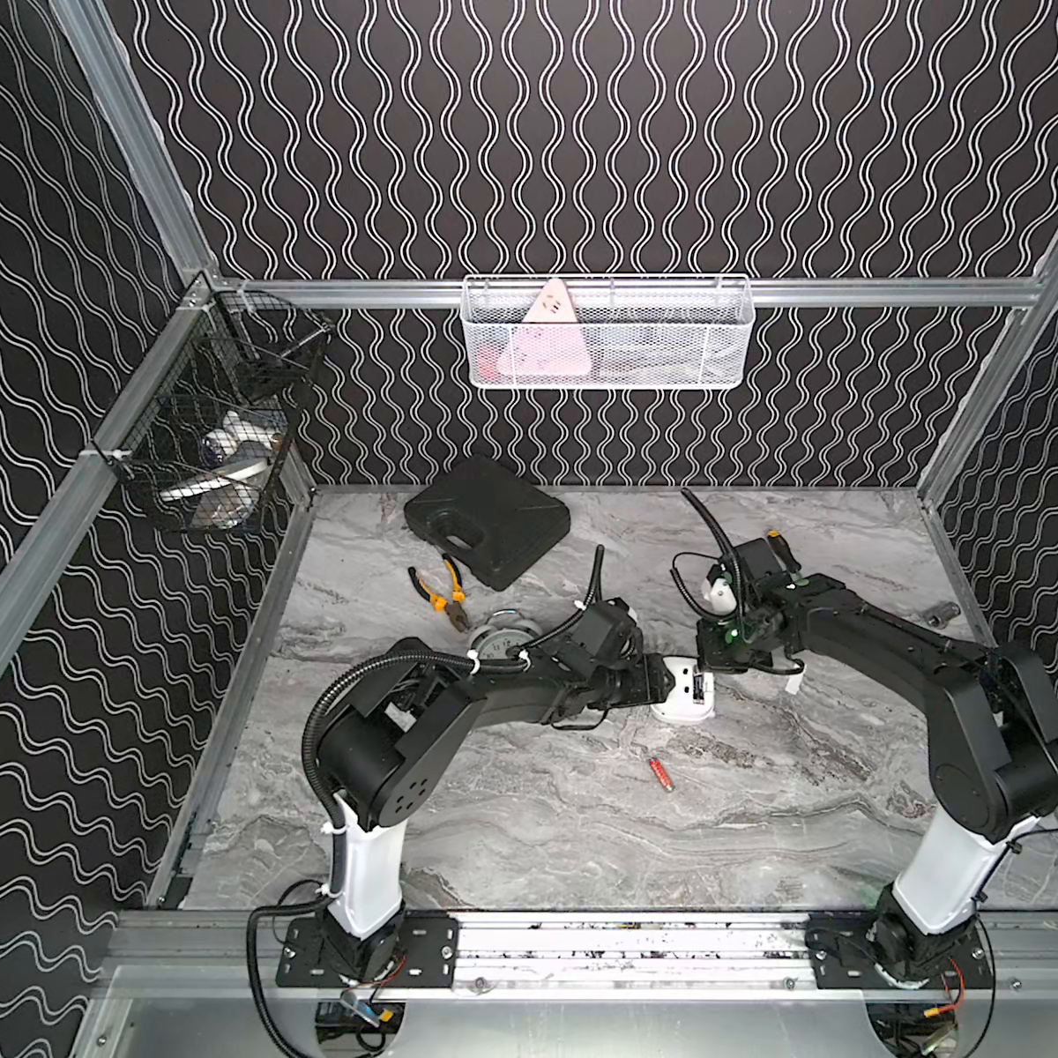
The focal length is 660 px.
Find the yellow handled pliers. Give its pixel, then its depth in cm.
(454, 608), 105.5 cm
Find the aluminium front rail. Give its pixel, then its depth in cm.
(504, 957), 77.0 cm
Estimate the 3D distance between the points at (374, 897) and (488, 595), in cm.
53.5
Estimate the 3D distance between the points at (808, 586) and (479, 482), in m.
0.669
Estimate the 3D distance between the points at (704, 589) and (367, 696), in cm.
52.1
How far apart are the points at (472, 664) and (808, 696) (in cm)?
59.6
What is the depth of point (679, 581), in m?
0.811
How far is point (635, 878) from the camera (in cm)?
81.4
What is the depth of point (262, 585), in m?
1.141
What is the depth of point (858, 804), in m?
0.871
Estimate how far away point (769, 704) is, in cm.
96.1
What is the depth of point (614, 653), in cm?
79.2
